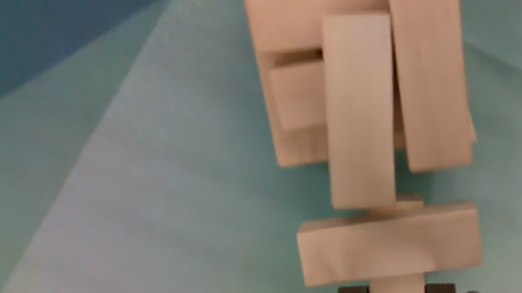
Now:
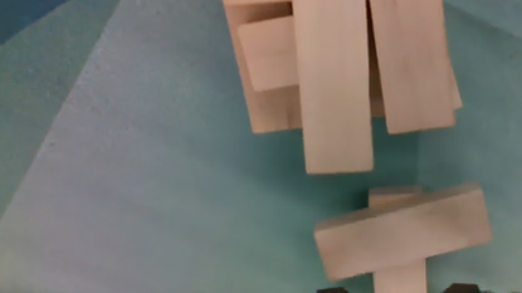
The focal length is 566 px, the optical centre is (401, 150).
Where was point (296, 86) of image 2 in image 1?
[323, 126]
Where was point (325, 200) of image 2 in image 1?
hidden
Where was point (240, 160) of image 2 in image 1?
[263, 186]
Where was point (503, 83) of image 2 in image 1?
[513, 113]
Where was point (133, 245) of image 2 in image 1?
[161, 267]
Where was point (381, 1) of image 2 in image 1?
[406, 52]
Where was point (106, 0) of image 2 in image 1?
[135, 37]
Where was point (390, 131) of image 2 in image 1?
[412, 168]
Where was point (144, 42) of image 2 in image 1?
[171, 76]
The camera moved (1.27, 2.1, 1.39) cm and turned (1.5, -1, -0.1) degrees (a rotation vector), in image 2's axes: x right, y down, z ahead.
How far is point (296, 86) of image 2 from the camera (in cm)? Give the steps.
Same point in image 1: (323, 126)
Lens distortion: small
With the camera's turn undone = (323, 126) rotated by (-1.5, 1, 0.1) degrees = (333, 141)
Shift in y = 141 − 86 = 55 px
Pixels from centre = 141 − 150 = -9 px
Depth = (focal length × move down − pixels from centre × move ahead) / shift = (566 × 2.1 − (-9) × 1.39) / 55 = (1188.6 − (-12.51)) / 55 = 1201.11 / 55 = 21.8 cm
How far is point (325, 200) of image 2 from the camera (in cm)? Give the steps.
Same point in image 1: hidden, so can't triangulate
Depth ≈ 27.6 cm
